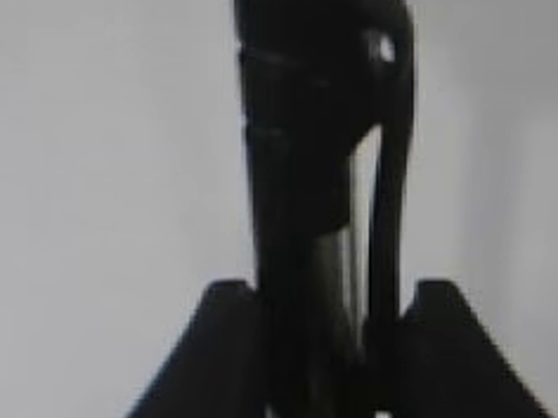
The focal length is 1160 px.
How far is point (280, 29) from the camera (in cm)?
9.8
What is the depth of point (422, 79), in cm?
26.1
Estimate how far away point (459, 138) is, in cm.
25.7
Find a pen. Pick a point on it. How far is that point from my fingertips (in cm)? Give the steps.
Where the fingertips would meet: at (324, 315), depth ≈ 12.1 cm
Pen: at (322, 22), depth ≈ 9.7 cm
Ahead = object depth - fingertip depth = 9.7 - 12.1 = -2.4 cm
Right of the fingertips ≈ 0.0 cm
Down from the fingertips ≈ -3.0 cm
Distance = √(ahead² + right² + down²) = √((-2.4)² + 0.0² + (-3.0)²) = 3.8 cm
